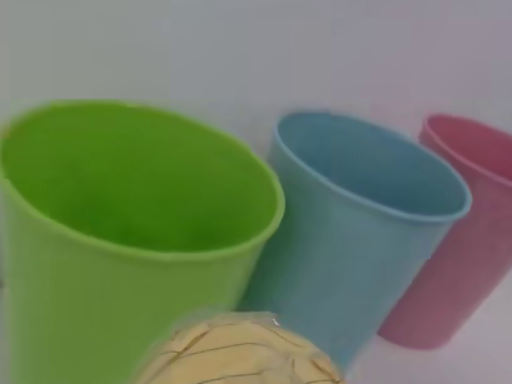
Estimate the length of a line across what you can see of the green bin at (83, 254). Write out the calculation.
Real size ≈ 13.7 cm
Edges: (8, 279), (254, 262)
Apparent size = √((254 - 8)² + (279 - 262)²) = 247 px
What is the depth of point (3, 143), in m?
0.265
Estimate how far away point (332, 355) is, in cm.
43.5
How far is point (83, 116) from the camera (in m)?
0.328
